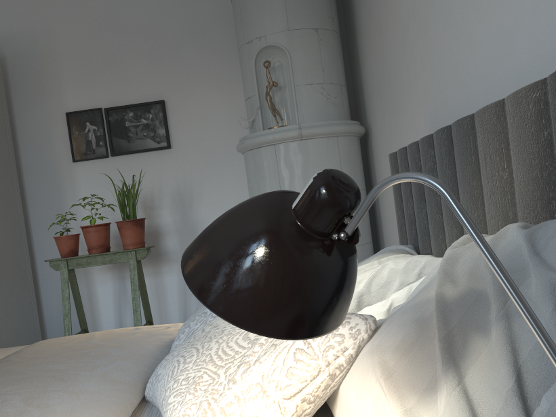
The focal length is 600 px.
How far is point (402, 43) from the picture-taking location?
250cm

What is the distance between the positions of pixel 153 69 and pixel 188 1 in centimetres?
51

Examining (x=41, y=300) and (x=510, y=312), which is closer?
(x=510, y=312)

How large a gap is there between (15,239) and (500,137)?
3.48 m

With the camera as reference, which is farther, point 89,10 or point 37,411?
point 89,10

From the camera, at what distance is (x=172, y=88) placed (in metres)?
4.12

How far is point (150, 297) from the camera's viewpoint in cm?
413

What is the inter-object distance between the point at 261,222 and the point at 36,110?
13.3ft

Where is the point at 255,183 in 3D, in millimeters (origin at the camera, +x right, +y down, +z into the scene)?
(-132, -145, 3497)

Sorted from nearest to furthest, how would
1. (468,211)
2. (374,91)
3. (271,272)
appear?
(271,272)
(468,211)
(374,91)

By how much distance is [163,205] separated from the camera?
4124mm

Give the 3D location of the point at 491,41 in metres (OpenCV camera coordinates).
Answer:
(0.53, -0.42, 1.53)

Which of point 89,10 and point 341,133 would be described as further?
point 89,10

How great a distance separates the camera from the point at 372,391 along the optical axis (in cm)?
79

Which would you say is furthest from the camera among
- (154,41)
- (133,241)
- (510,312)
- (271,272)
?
(154,41)

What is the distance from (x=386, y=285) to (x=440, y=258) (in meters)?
0.12

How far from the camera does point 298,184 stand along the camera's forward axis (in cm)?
334

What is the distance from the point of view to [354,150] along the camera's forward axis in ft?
11.4

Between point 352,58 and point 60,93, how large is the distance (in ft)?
6.53

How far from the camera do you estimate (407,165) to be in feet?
6.28

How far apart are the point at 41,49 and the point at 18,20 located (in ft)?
0.81

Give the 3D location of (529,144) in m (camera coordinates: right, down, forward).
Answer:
(0.40, -0.10, 0.97)

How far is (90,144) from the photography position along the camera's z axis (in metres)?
4.12
